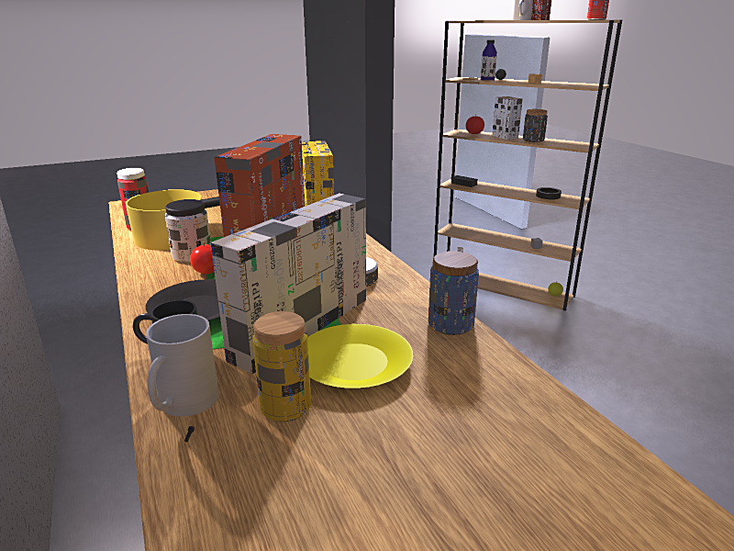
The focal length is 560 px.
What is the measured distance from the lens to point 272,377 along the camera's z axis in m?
0.694

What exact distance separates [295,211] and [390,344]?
0.856ft

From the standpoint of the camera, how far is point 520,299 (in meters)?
2.466

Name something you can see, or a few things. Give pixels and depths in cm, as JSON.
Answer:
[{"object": "plate", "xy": [357, 355], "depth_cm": 86.4}, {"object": "jar", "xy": [282, 365], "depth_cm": 68.6}, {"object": "mug", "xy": [182, 365], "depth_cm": 70.8}]

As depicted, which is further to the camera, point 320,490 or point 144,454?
point 144,454

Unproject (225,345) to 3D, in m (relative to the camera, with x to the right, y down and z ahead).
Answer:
(-0.214, 0.106, 0.842)

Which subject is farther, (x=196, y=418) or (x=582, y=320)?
(x=582, y=320)

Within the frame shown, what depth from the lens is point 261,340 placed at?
26.80 inches

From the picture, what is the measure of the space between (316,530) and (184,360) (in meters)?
0.272

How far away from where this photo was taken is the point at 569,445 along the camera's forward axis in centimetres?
68.6

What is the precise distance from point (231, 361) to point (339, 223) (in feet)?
0.908

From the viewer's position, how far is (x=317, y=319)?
929 millimetres

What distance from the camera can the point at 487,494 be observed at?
616 mm

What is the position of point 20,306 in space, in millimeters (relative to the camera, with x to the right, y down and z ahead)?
(-935, 83, 1502)

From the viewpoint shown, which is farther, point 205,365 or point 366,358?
point 366,358

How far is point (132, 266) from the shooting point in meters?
1.190

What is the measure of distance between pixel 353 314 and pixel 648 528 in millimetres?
557

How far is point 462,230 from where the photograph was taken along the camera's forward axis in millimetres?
2596
